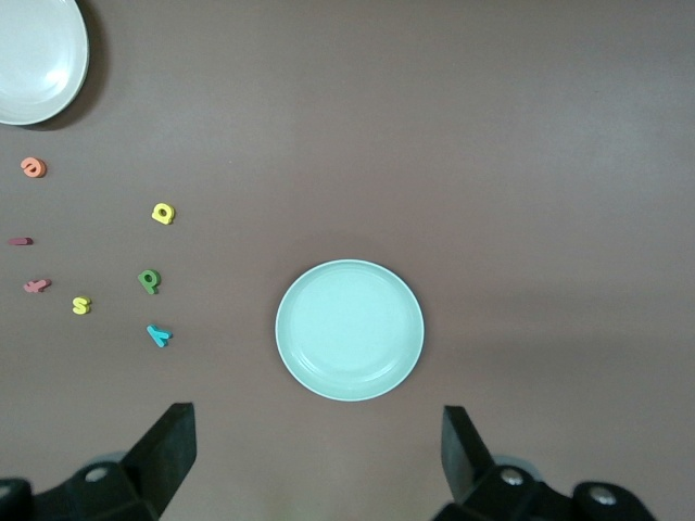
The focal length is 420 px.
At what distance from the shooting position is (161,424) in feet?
0.43

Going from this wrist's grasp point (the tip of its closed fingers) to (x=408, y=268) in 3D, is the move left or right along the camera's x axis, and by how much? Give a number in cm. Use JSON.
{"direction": "right", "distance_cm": 9.0}

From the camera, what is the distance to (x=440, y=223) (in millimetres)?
557

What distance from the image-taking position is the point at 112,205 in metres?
0.57

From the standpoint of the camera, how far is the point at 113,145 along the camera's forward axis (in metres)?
0.56

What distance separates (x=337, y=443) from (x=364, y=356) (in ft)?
0.47

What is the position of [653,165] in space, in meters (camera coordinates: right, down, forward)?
(0.389, -0.124, 0.534)

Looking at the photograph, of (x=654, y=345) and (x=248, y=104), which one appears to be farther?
(x=654, y=345)

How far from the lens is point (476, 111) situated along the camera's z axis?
20.91 inches

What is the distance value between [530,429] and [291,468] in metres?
0.36

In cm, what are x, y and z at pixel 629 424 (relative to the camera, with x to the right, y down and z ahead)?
(40.0, 23.3, 59.6)

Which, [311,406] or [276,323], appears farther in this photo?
[311,406]

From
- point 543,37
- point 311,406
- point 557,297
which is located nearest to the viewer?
point 543,37

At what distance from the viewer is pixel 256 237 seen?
570mm

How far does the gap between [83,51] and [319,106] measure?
0.991 ft

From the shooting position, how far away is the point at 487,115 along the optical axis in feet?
1.74

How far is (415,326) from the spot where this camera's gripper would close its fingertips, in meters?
0.41

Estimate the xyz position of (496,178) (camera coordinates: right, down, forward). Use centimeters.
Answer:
(19.1, -10.9, 54.5)

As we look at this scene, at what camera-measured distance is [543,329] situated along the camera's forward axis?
577 mm

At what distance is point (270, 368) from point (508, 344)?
337 millimetres

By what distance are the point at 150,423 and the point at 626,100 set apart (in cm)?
79.2

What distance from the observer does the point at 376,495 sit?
63.1 cm

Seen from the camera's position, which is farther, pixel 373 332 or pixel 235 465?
pixel 235 465

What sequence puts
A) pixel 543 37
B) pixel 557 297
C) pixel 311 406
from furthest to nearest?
pixel 311 406 > pixel 557 297 > pixel 543 37

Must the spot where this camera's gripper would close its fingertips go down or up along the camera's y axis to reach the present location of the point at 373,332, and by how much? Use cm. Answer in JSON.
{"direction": "down", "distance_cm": 3.8}

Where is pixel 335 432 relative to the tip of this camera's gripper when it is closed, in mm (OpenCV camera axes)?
(-11, 191, 452)

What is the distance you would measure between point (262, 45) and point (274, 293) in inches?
12.71
